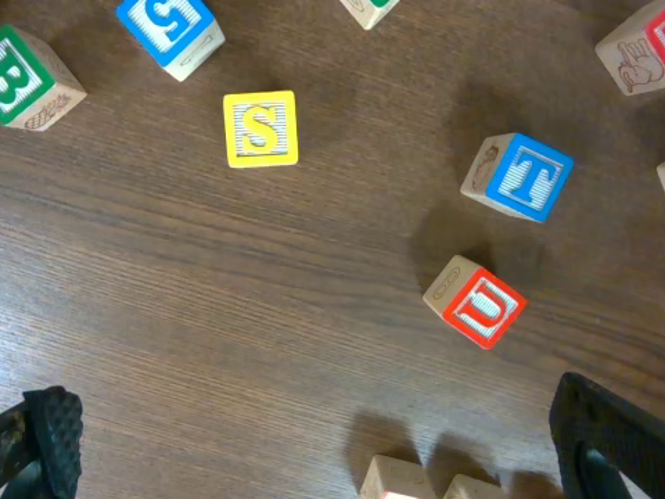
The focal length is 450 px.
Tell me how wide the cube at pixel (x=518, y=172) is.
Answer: That'd be about 1.6 inches.
